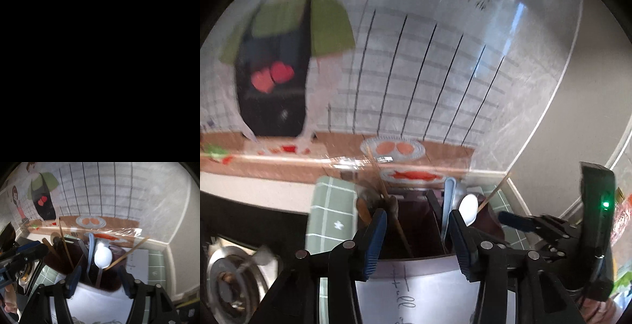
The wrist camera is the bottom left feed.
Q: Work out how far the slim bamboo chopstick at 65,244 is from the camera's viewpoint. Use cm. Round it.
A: roughly 19 cm
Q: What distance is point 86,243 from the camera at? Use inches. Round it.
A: roughly 7 in
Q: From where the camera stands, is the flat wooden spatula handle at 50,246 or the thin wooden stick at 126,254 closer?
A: the thin wooden stick
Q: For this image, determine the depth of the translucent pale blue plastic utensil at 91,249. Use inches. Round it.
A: roughly 6 in
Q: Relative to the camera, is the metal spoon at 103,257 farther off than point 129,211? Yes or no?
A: no
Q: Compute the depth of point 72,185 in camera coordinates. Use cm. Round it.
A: roughly 17 cm
